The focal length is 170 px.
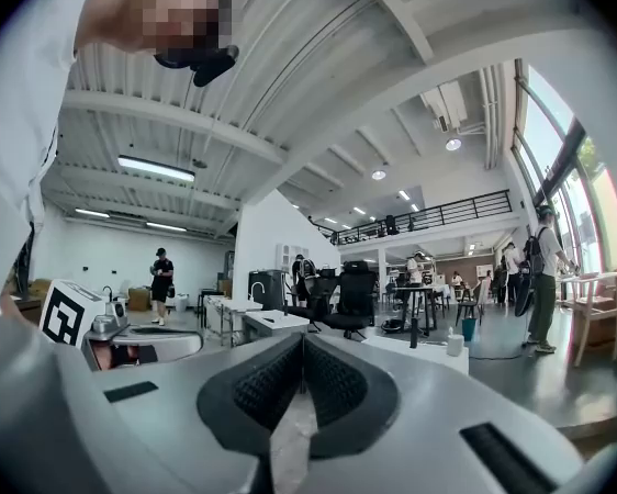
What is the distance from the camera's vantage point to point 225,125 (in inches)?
62.46

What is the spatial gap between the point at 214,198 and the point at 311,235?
3.117 m

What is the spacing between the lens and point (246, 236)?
3.184 m

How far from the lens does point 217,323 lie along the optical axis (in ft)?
8.574

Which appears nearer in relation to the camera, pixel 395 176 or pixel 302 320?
pixel 302 320

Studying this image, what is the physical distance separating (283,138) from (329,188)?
723.6 centimetres

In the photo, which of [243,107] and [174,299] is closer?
[243,107]

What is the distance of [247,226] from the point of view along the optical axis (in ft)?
10.561

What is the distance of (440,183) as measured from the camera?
5.289 meters

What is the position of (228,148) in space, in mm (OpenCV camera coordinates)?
(-1117, -1401, 2010)

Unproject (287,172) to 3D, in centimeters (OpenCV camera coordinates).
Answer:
(-30.3, -106.7, 225.2)

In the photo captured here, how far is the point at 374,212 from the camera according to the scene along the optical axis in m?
9.440

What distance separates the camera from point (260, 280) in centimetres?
287.9

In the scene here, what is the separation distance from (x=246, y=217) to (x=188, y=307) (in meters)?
4.384

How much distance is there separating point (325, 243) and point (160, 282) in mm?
5104

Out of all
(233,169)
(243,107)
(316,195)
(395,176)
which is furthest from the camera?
(316,195)

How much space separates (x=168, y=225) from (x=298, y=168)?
15.231 feet

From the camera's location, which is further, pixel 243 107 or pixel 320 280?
pixel 320 280

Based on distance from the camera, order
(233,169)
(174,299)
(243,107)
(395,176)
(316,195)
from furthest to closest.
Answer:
1. (316,195)
2. (395,176)
3. (174,299)
4. (233,169)
5. (243,107)

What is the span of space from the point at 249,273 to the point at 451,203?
7.028 m

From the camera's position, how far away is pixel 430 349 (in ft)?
2.392

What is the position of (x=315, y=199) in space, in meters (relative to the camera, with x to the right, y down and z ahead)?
(0.434, -2.852, 9.659)

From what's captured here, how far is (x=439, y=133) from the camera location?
440.5cm
